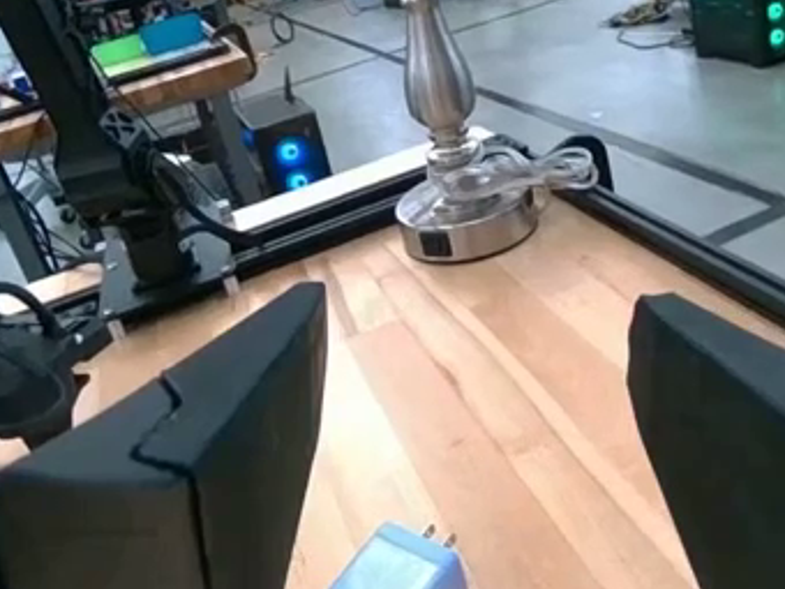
Which way and how far, horizontally and vertically, to line the fingers up with the blue charger (cm)?
left by 1.5 centimeters, down by 22.2 centimeters

Would a 8.2 centimeters advance of the TCP along its approach vector fall short of the blue charger? Yes or no?
yes

